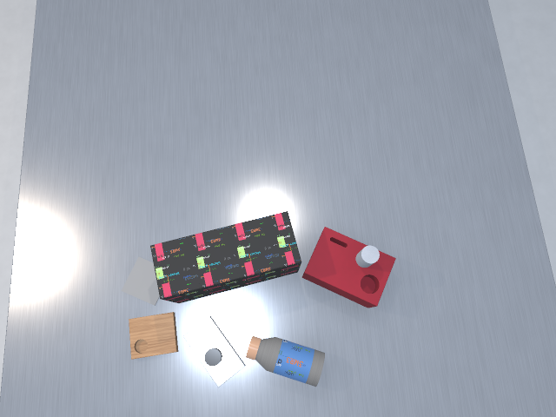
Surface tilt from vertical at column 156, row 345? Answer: 90 deg
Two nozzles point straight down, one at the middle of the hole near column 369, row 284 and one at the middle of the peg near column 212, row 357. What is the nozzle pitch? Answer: 23 centimeters
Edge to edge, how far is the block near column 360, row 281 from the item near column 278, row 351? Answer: 8 centimeters
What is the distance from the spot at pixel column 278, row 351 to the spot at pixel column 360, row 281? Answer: 15 centimeters
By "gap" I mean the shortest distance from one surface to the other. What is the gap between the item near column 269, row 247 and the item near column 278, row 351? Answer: 7 centimeters
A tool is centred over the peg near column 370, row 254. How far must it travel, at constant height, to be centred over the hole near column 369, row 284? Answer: 3 centimeters
